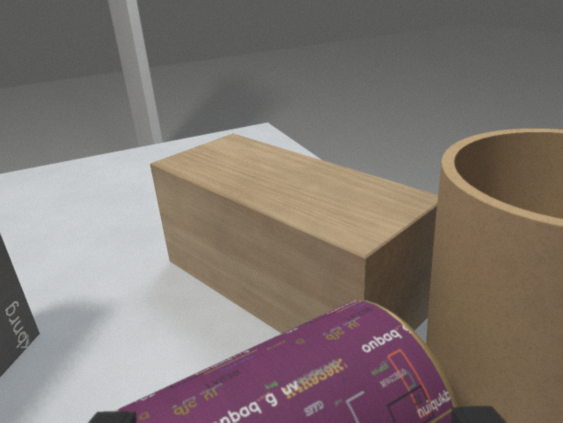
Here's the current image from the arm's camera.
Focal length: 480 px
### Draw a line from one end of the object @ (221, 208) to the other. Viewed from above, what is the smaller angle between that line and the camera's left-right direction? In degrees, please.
44°

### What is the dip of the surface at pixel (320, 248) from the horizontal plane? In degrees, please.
90°

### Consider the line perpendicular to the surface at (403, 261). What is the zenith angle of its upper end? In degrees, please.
90°

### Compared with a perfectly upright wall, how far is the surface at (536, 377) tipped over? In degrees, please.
2°

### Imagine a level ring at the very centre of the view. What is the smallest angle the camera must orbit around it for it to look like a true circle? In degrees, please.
61°

